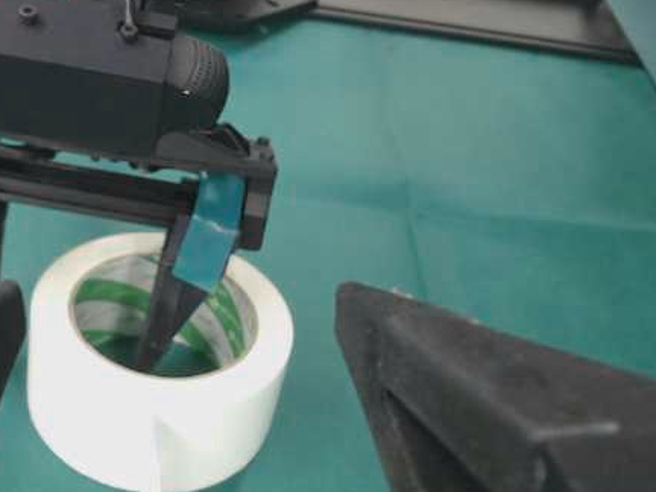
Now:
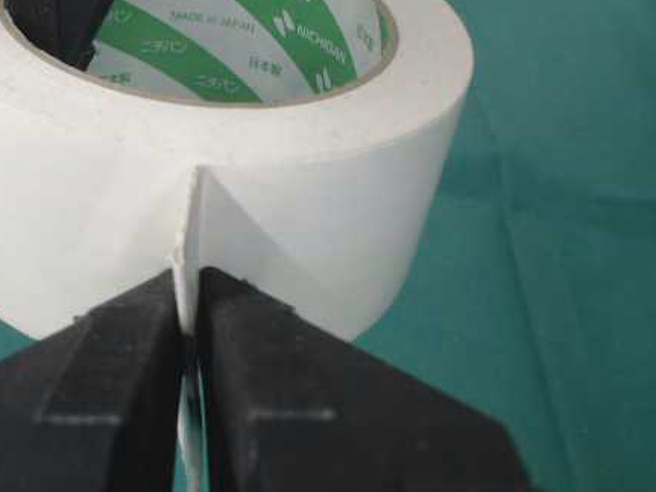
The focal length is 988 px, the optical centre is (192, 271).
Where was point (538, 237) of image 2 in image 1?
[435, 240]
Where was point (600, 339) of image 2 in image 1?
[479, 308]
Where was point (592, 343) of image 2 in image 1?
[473, 310]
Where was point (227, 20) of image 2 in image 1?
moved
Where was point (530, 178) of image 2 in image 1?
[432, 200]
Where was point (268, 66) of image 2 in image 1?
moved
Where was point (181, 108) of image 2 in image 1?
moved
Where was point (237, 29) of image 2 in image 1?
moved
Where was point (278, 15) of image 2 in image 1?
moved
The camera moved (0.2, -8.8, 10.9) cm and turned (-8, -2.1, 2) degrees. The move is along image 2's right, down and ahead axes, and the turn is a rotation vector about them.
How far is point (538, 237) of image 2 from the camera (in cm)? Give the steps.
Same point in image 1: (435, 240)
Lens distortion: small
Corrected for the turn = (435, 240) rotated by (8, 2.1, -2) degrees = (474, 90)
Parallax in y = 90 - 237 = -147 px
Pixels from centre = 90 - 271 = -181 px
Depth = (focal length * move down - pixels from centre * move ahead) / parallax = (988 * (-8.8) - (-181) * 10.9) / (-147) = (-8694.4 - (-1972.9)) / (-147) = -6721.5 / (-147) = 45.7 cm
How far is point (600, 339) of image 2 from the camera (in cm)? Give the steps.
Same point in image 1: (479, 308)
Lens distortion: small
Corrected for the turn = (479, 308) rotated by (8, 2.1, -2) degrees = (519, 158)
Parallax in y = 158 - 339 = -181 px
Pixels from centre = 158 - 271 = -113 px
Depth = (focal length * move down - pixels from centre * move ahead) / parallax = (988 * (-8.8) - (-113) * 10.9) / (-181) = (-8694.4 - (-1231.7)) / (-181) = -7462.7 / (-181) = 41.2 cm
